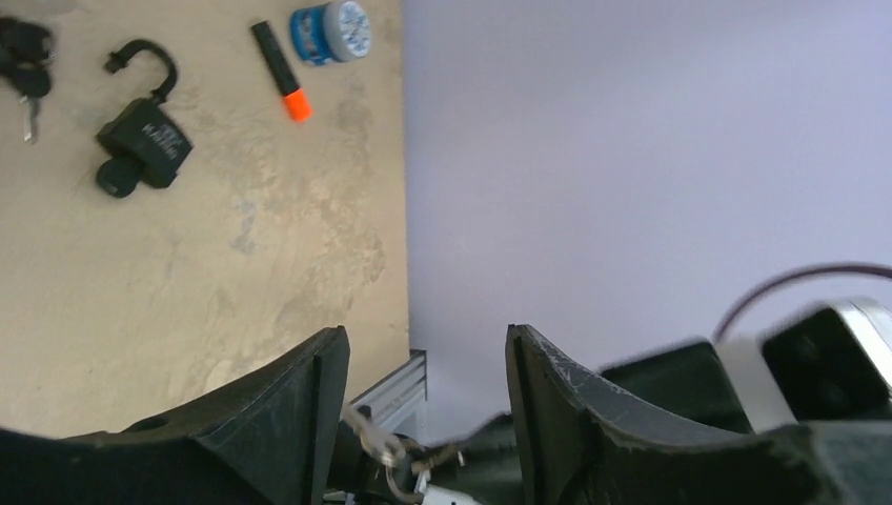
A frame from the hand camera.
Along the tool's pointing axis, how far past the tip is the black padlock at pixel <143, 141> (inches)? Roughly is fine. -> 8in.
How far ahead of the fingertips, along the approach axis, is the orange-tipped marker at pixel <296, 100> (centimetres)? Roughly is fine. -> 39cm.
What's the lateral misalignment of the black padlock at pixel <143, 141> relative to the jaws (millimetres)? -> Left: 228mm.
